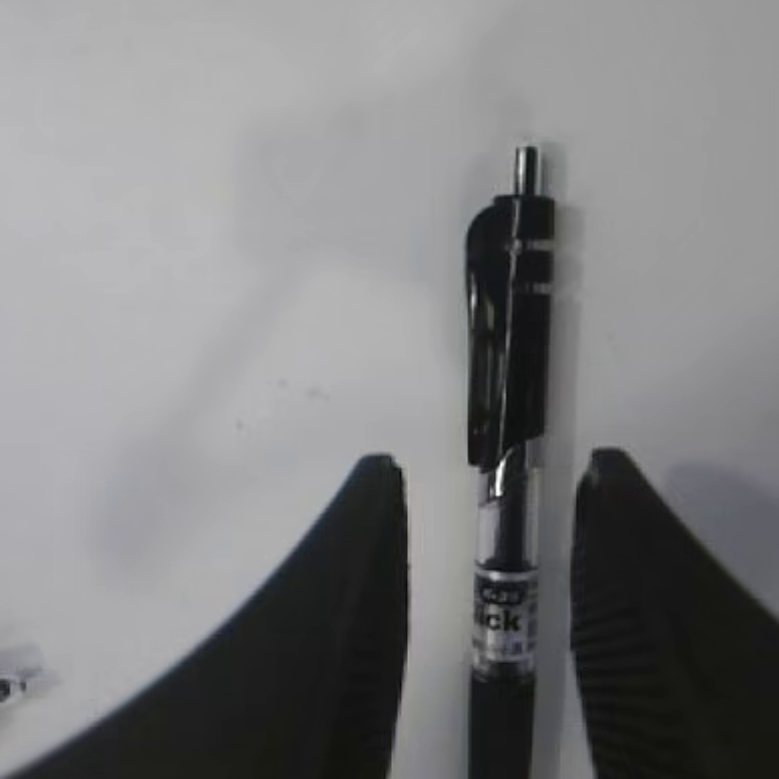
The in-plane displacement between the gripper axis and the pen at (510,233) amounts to 0.006 meters right and 0.008 meters up.
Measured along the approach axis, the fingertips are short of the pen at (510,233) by 0.061 meters.
